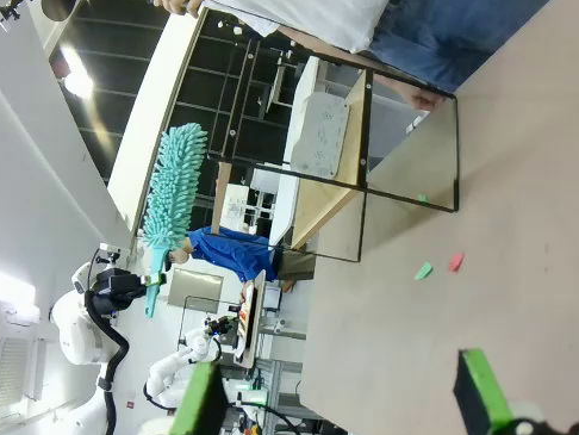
Q: What's the distance from my viewpoint to the spot at (413, 171), in inches? A rough figure will do.
A: about 30 in
Q: Tell me how far into the scene the spot at (527, 286) sits, measured from the camera. Report lengths in inches. A rough figure will do.
A: about 16 in
Q: Which one is deeper in the image, the spot at (548, 306) or the spot at (112, 167)?
A: the spot at (112, 167)
Q: need distance the spot at (340, 273) to the spot at (413, 171)
Report lengths in inches. A rough figure will do.
A: about 16 in
Q: Give the depth of the spot at (349, 179) relative to the camera. Report lengths in inches. A rough figure will do.
A: about 23 in
Q: Of the spot at (400, 412) and the spot at (340, 273), which has the smaller depth?
A: the spot at (400, 412)
